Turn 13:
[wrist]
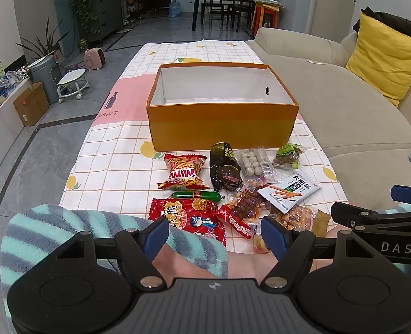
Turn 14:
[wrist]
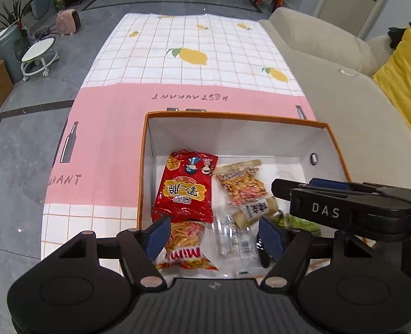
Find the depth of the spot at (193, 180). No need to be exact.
0.33 metres.
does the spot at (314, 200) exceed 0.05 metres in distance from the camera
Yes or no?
Yes.
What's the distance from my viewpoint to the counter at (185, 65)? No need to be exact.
0.51 metres.
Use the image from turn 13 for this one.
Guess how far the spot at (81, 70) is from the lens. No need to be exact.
1.39 metres.
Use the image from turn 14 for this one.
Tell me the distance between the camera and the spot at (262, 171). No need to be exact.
0.38 metres.
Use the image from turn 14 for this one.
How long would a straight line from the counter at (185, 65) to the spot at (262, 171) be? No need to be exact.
0.34 metres.
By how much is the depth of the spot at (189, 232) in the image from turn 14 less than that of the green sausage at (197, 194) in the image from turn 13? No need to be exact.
0.08 metres.
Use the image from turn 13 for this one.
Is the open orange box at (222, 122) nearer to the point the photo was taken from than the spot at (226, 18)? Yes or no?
Yes.
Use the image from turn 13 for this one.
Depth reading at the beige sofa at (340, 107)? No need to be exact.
0.60 metres.
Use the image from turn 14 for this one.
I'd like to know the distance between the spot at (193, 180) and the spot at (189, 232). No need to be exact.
0.09 metres.
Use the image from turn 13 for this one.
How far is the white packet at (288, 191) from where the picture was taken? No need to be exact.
0.35 metres.
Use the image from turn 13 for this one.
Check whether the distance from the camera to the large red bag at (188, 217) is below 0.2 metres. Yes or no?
No.
